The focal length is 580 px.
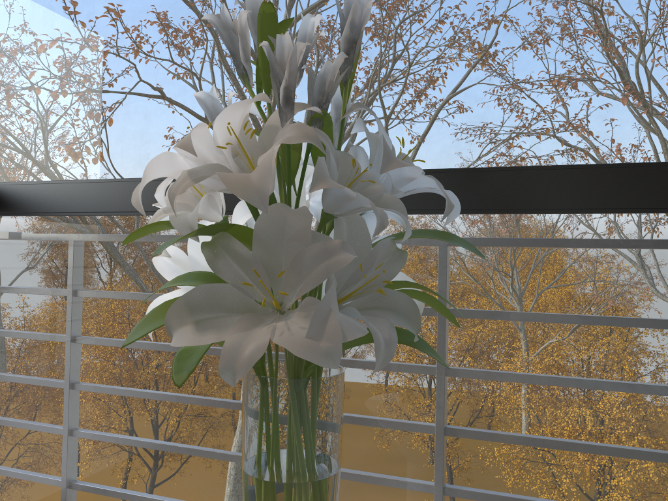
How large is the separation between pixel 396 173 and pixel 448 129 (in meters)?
2.53

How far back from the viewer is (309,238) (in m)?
0.65

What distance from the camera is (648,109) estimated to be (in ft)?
34.2

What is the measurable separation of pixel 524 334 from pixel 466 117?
3009 centimetres

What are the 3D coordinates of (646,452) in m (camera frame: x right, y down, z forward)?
(1.95, 1.30, 3.61)

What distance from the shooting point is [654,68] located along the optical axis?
2.70 metres

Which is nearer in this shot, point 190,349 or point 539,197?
point 190,349

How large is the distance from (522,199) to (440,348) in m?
3.87

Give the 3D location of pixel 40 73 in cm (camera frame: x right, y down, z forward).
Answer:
(-199, -116, 392)

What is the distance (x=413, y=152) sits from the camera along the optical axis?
13.1m

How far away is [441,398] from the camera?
4.73 metres

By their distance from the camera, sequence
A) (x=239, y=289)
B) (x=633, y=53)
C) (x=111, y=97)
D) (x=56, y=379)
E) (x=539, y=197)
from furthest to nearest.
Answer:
(x=633, y=53), (x=56, y=379), (x=111, y=97), (x=539, y=197), (x=239, y=289)

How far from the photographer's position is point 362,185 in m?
0.73

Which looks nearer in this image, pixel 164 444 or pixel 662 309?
pixel 662 309

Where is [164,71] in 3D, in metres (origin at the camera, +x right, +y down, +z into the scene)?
(-1.12, -1.14, 3.82)

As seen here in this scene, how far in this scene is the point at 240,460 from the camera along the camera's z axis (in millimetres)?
5143

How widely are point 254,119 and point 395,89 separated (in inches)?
385

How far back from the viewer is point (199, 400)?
5.36 meters

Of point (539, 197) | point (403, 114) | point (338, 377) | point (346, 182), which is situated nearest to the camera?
point (346, 182)

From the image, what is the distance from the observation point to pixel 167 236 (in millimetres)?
5718

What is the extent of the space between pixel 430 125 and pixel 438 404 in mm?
9488

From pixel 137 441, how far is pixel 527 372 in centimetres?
2884

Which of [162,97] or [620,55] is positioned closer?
[162,97]
